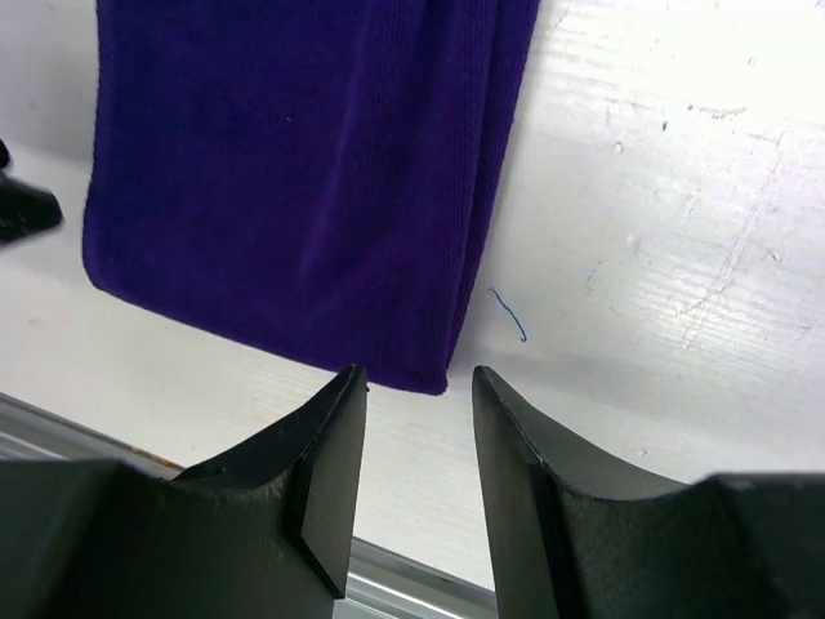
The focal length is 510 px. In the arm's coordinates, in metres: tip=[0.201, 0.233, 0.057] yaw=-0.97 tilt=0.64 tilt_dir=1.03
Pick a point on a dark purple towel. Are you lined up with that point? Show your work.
Dark purple towel: at (299, 154)
Spot straight below the gripper: (446, 340)
Gap right in the picture ≈ -0.054 m
Gap up in the picture ≈ 0.063 m
Picture right, in the arm's axes = (cos(yaw), sin(yaw)) = (cos(-0.97), sin(-0.97)) = (0.565, -0.825)
Picture up, in the arm's axes = (-sin(yaw), cos(yaw)) = (0.825, 0.565)
Move = gap right × picture right + gap up × picture up = -0.054 × (0.565, -0.825) + 0.063 × (0.825, 0.565) = (0.021, 0.080) m
Goal = tip + move = (0.201, 0.233) + (0.021, 0.080) = (0.222, 0.313) m
Distance to move = √(0.021² + 0.080²) = 0.083 m
Lined up (within 0.02 m)? 0.083 ≥ 0.02, so no
